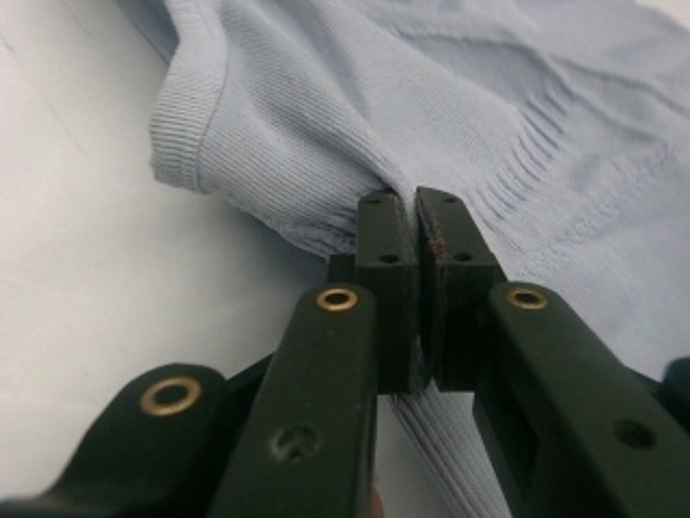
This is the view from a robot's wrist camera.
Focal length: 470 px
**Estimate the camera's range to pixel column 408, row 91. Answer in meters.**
0.185

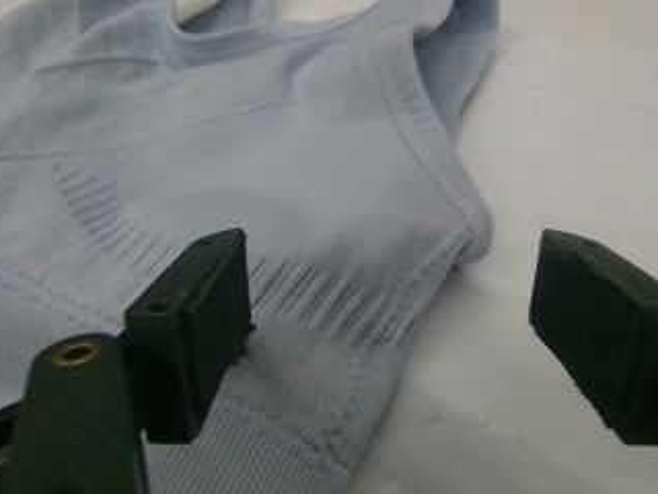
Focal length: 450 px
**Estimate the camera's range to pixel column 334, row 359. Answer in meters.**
0.117

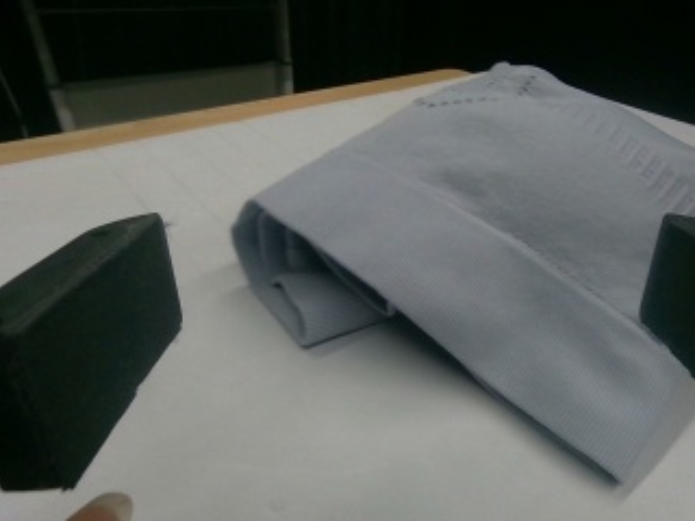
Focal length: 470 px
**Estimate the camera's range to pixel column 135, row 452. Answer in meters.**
0.168

